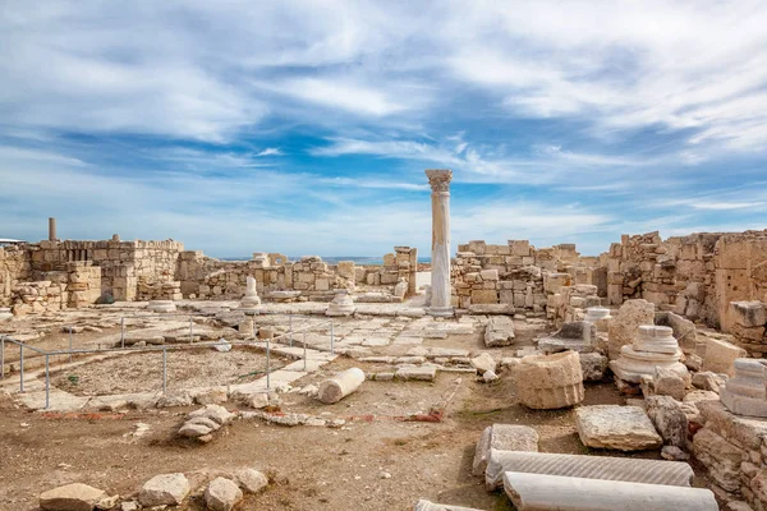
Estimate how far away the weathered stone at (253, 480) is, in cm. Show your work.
Opposite edges: (235, 478), (268, 478)
Physical size ≈ 29.2 cm
Size in pixels = 268 - 235 = 33 px
Focal length ≈ 490 px
Distance from the camera = focal length × physical size / size in pixels = 490 × 29.2 / 33 = 433.6 cm
